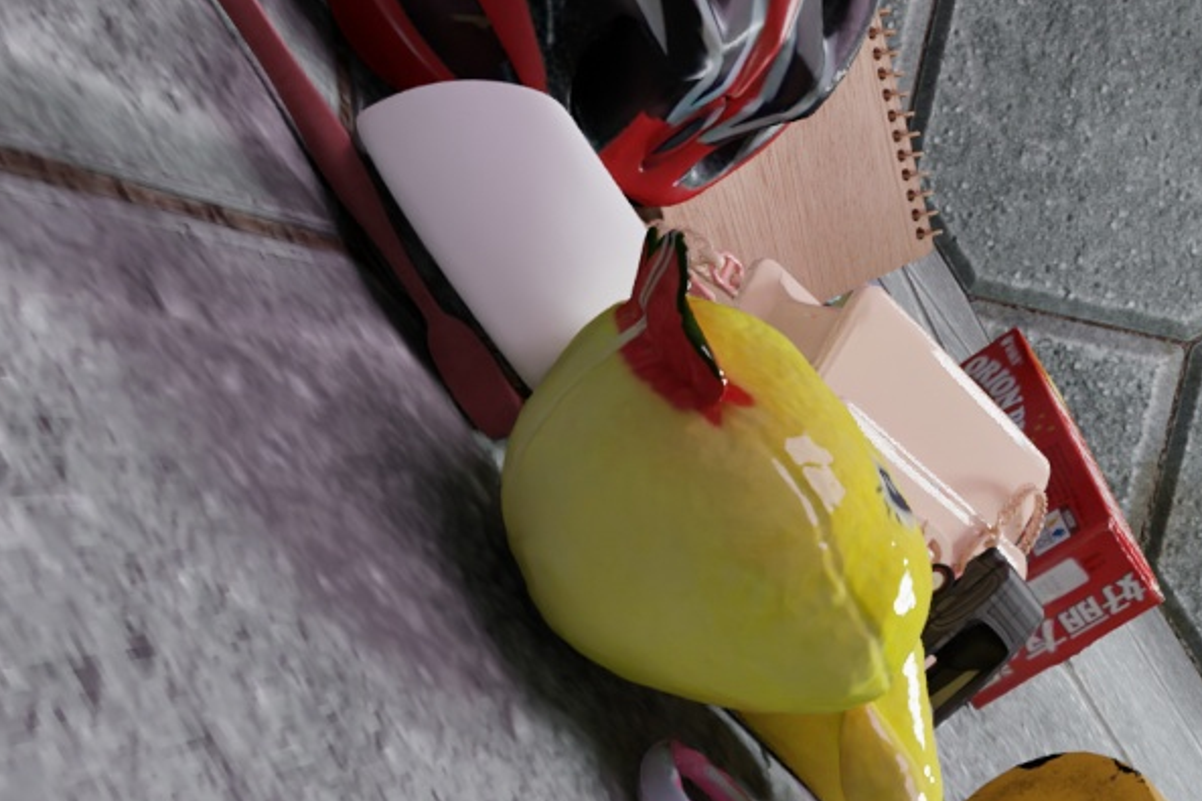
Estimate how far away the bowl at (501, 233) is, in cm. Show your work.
Endpoints: (364, 108), (547, 373)
Real span ~ 9.4 cm
Span in pixels = sqrt((547 - 364)**2 + (373 - 108)**2) = 322 px
Focal length ~ 1860 px
Distance = focal length * real span / span in pixels = 1860 * 9.4 / 322 = 54.3 cm
